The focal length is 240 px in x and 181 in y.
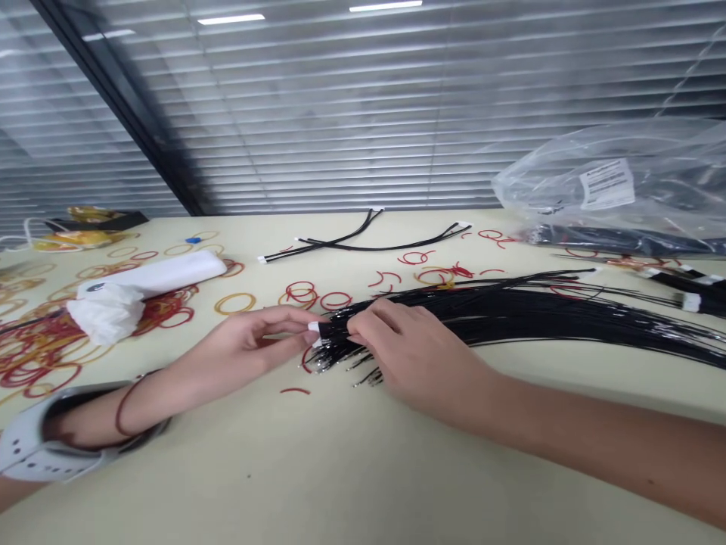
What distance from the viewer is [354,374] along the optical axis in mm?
196

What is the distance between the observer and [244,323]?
177 mm

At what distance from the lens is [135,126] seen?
42.4 cm

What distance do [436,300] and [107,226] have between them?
68.6 centimetres

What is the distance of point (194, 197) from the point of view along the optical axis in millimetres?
532

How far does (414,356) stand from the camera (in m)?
0.146

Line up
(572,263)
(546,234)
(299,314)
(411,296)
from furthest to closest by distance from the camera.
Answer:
1. (546,234)
2. (572,263)
3. (411,296)
4. (299,314)

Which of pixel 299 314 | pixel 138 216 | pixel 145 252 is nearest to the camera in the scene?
pixel 299 314

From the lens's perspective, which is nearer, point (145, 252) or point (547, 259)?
point (547, 259)

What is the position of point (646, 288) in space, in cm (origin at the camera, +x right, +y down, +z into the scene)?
(31.7, 2.3, 26.1)

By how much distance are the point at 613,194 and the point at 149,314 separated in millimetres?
589

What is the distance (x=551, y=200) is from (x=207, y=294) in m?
0.527

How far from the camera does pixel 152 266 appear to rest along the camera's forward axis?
0.310 metres

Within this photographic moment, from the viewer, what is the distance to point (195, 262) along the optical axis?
0.320 meters

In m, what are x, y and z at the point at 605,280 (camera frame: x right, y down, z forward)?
(0.282, 0.013, 0.271)

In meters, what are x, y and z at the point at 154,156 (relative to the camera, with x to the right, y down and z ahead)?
(-0.398, -0.293, 0.458)

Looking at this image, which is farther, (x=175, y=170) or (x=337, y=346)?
(x=175, y=170)

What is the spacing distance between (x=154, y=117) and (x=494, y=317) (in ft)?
2.201

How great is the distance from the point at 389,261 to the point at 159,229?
0.517 metres

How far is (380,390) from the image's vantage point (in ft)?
0.604

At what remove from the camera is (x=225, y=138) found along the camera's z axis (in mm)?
454

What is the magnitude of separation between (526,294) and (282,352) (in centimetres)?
25.1

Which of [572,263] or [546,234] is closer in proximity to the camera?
[572,263]
